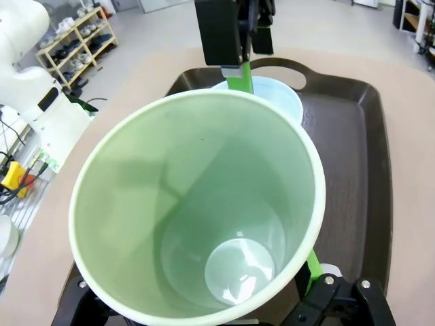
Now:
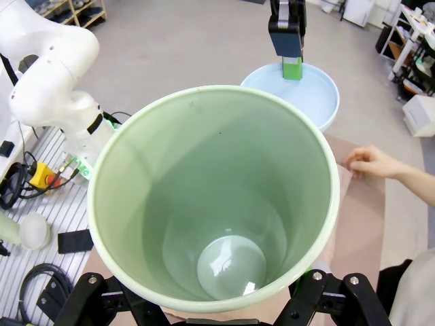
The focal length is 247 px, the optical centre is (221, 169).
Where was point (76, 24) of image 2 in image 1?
[87, 52]
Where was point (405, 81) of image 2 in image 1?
[430, 49]
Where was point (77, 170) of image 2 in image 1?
[45, 164]
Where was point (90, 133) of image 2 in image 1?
[43, 109]
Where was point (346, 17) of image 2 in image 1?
[357, 1]
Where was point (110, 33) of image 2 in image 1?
[122, 56]
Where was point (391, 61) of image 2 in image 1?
[413, 34]
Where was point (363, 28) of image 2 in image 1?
[376, 8]
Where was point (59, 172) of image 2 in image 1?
[28, 168]
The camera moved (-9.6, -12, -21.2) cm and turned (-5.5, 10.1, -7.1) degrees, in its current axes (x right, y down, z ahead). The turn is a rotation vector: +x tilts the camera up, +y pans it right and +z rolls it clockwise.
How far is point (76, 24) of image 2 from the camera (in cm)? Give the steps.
In image 1: (87, 52)
Lens distortion: too large to triangulate
Estimated depth ≈ 216.4 cm
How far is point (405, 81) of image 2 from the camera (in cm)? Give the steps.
In image 1: (430, 49)
Lens distortion: too large to triangulate
Estimated depth ≈ 186.9 cm
